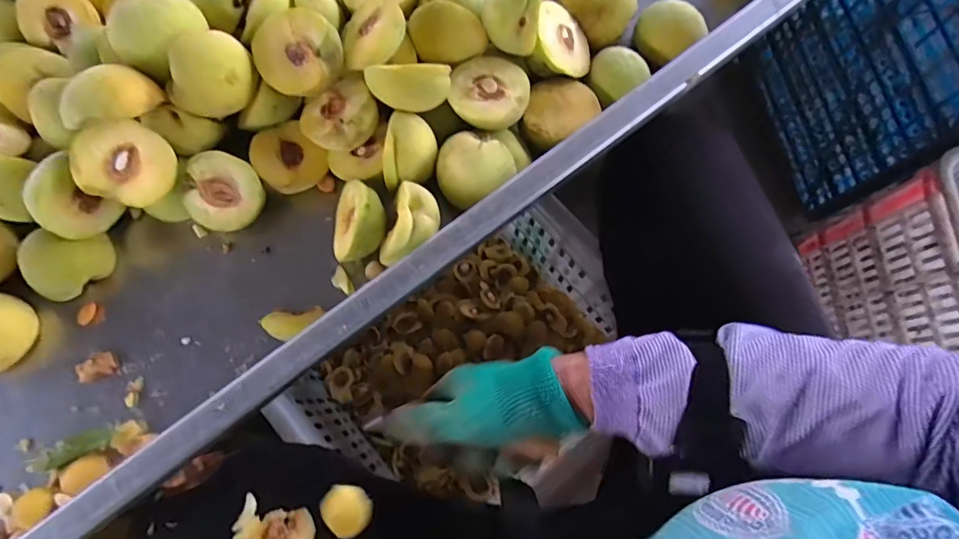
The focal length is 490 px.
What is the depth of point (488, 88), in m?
0.356
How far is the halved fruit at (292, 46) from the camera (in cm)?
34.0
